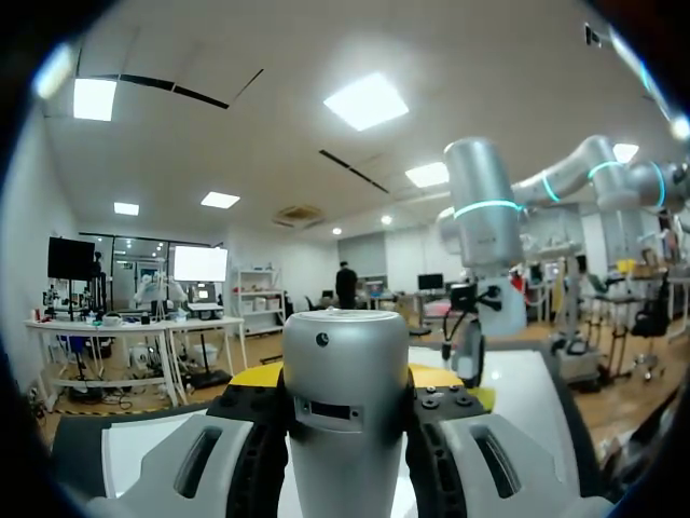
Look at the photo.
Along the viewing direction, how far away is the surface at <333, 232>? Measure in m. Somewhere near 5.99 meters.
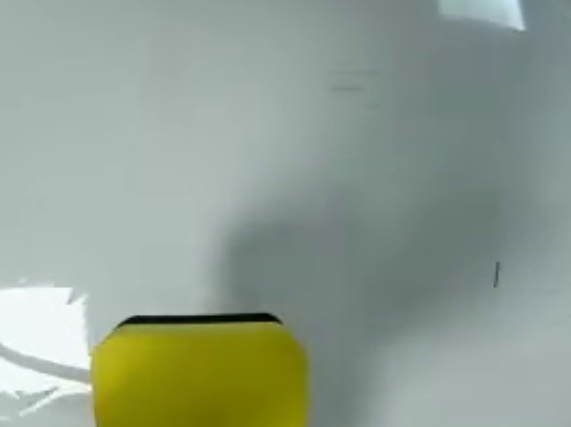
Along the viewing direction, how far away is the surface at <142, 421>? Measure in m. Somewhere near 0.08 meters.
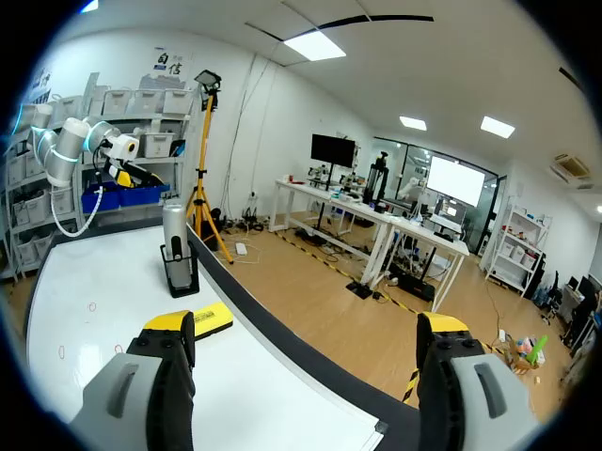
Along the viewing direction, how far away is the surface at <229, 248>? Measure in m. Somewhere near 2.12 meters.
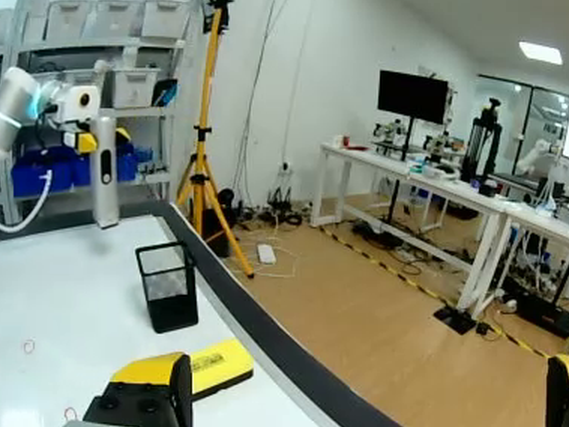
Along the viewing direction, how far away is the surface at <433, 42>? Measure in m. Somewhere near 3.75 meters.
